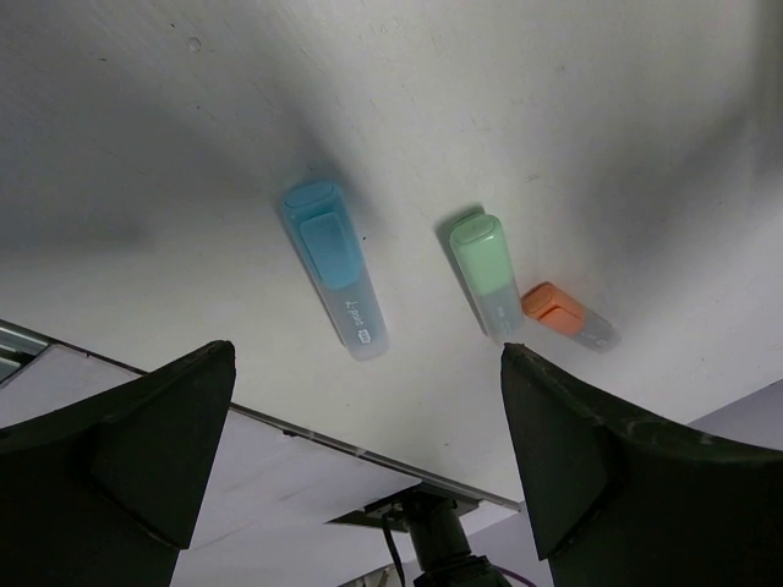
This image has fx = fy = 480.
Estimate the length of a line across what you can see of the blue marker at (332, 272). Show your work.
Physical span ≈ 2.2 cm
Opposite edges: (313, 279), (363, 263)
Span in pixels = √((363 - 313)² + (279 - 263)²) = 52 px
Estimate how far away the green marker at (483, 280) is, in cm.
23.0
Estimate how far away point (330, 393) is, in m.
0.305
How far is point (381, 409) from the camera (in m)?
0.345
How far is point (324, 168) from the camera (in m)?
0.176
